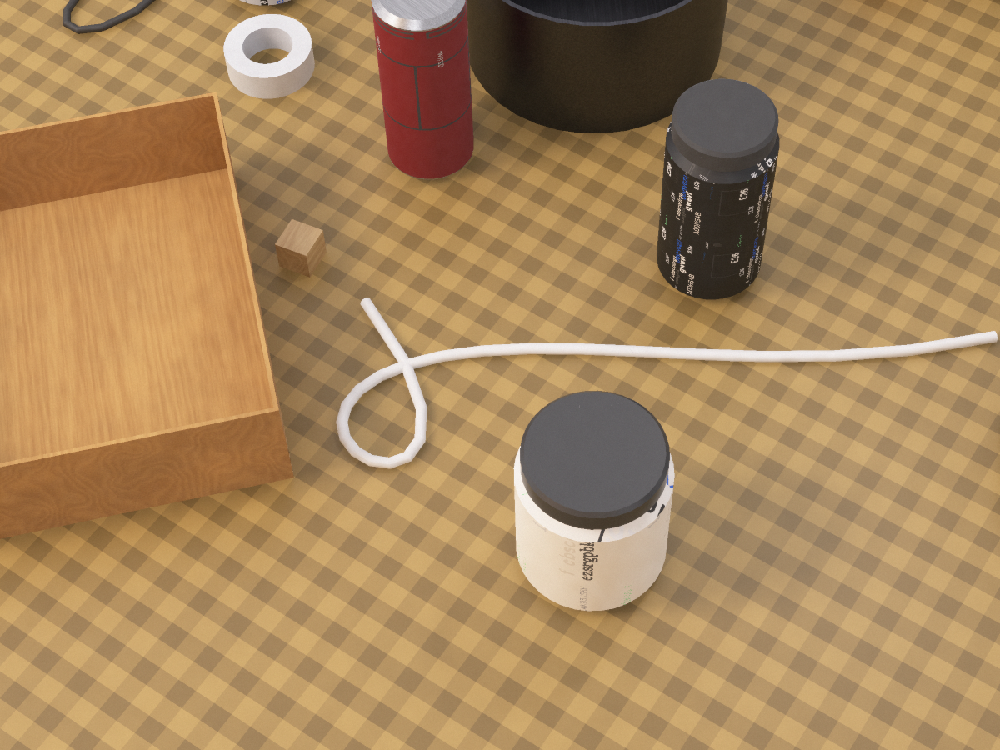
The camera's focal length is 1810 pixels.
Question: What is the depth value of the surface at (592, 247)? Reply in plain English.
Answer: 107.3 centimetres, roughly.

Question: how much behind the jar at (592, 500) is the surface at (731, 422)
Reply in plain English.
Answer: Depth difference is 13.9 centimetres.

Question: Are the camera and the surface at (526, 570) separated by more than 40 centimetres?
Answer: Yes

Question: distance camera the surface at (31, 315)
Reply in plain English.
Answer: Looks like 105.0 centimetres.

